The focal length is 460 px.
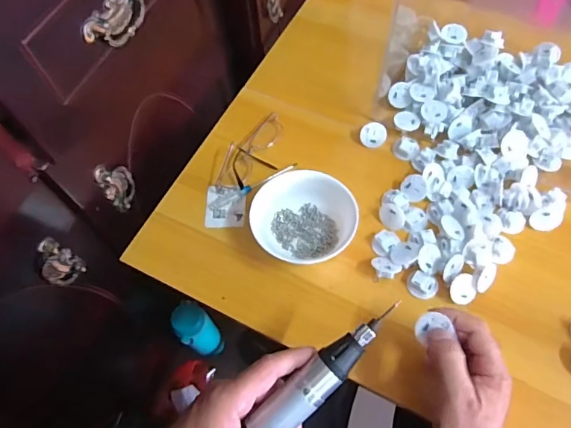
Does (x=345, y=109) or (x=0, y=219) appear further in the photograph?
(x=345, y=109)

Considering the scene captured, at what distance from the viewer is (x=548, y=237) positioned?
53.2 cm

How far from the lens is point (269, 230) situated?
0.539 m

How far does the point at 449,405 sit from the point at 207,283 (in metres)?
0.278

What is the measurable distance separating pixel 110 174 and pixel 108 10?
18.1 cm

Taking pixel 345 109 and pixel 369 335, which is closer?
pixel 369 335

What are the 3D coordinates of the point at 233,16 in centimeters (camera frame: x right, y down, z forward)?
(-7.2, -27.3, 63.7)

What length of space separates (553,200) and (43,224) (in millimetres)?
565

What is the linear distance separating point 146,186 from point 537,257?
0.480 metres

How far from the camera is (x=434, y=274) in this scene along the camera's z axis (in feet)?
1.631

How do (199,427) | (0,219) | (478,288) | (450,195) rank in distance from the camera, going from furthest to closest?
(450,195) > (478,288) > (0,219) > (199,427)

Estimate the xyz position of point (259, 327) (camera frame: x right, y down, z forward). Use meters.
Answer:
(-0.028, 0.122, 0.496)

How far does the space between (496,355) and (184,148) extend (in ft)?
1.550

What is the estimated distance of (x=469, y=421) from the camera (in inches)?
14.40

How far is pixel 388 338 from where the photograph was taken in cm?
47.5

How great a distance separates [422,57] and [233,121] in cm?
25.9

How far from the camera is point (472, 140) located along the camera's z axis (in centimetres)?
56.0

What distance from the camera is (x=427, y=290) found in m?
0.495

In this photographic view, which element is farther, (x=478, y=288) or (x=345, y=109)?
(x=345, y=109)

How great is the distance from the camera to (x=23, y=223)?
0.462 m

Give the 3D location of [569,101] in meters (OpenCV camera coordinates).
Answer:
(0.339, -0.135, 0.554)

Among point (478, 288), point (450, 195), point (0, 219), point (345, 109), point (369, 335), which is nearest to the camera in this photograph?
point (369, 335)

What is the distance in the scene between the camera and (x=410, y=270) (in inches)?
20.09
